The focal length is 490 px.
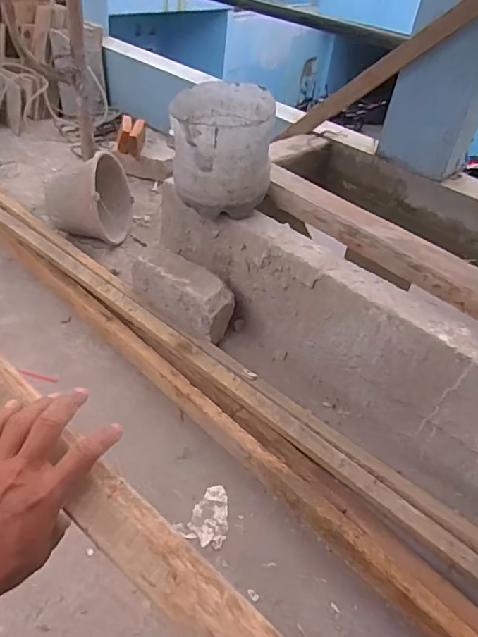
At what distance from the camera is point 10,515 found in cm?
36.3

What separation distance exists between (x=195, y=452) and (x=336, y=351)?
0.404 m

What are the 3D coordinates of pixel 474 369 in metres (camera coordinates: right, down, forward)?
(0.448, 0.097, 0.950)

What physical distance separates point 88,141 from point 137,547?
4.796 ft

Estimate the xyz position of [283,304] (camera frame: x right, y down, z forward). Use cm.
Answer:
(11.2, -3.5, 123.6)

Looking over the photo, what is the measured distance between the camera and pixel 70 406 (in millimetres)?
419

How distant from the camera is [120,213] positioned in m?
1.645

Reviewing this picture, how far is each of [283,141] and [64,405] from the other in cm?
152.5

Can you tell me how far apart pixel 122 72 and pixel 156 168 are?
826 mm

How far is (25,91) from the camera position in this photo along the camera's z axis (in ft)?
7.005

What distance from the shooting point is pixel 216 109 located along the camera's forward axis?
1244 mm

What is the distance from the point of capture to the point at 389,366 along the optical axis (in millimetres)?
1093

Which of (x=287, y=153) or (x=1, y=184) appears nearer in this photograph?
(x=287, y=153)

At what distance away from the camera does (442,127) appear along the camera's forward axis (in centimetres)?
149.6

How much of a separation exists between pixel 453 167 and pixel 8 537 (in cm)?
161.2

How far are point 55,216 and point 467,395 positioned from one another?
4.175ft

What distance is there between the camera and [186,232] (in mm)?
1395

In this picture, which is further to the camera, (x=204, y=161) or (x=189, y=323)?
(x=189, y=323)

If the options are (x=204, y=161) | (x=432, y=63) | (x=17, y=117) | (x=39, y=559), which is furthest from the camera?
(x=17, y=117)

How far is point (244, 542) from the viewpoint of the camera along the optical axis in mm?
936

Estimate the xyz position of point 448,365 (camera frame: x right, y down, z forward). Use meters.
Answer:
(0.415, 0.092, 0.984)

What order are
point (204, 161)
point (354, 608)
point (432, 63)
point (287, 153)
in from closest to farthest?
point (354, 608)
point (204, 161)
point (432, 63)
point (287, 153)

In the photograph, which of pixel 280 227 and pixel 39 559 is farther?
pixel 280 227
